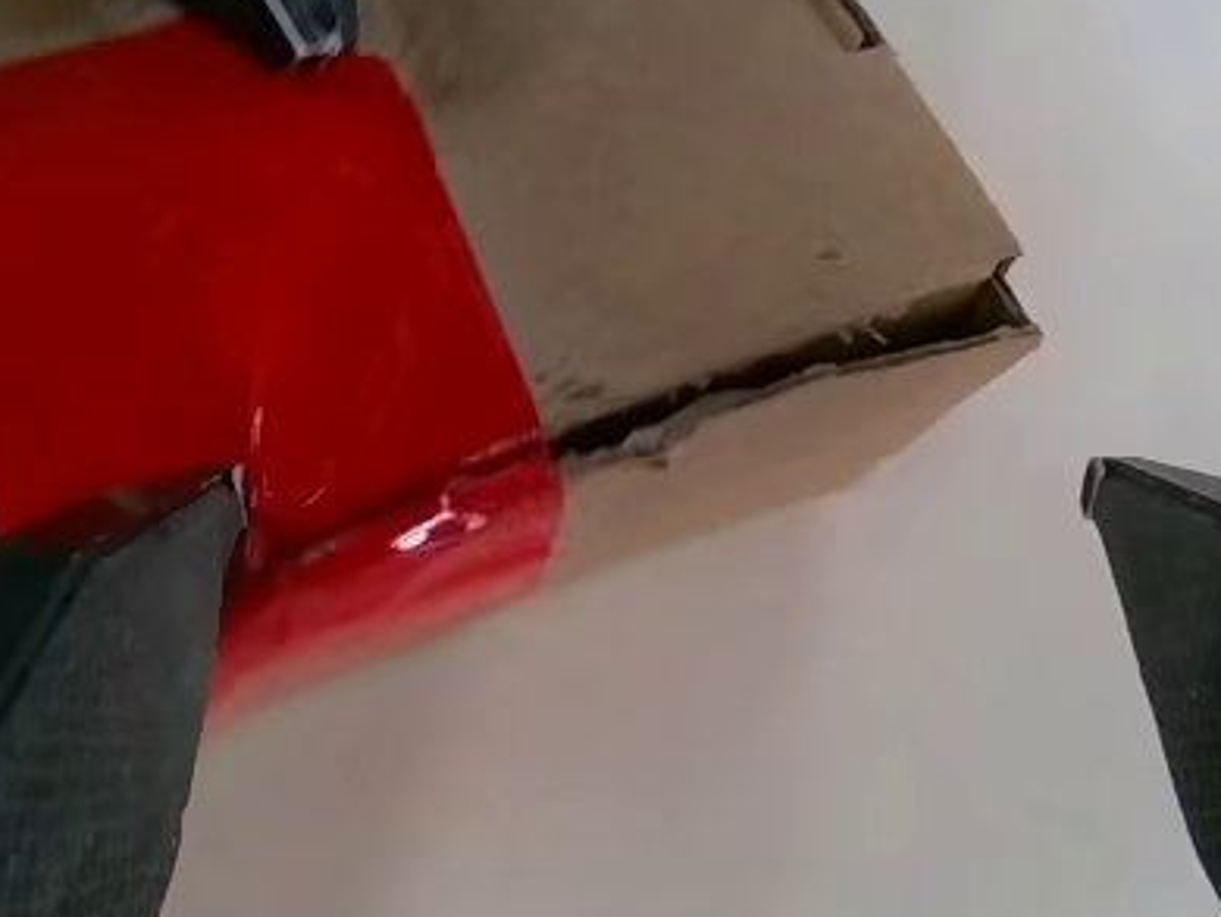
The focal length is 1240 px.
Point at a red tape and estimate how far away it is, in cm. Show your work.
Location: (201, 258)
Edges: (143, 33), (321, 666)
Size in the image = √((321 − 143)² + (666 − 33)²) = 658 px
Physical size ≈ 6.5 cm
Distance = focal length × physical size ÷ size in the image = 1240 × 6.5 ÷ 658 = 12.2 cm
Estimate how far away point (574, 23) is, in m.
0.13
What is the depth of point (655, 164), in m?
0.12
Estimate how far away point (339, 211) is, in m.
0.12
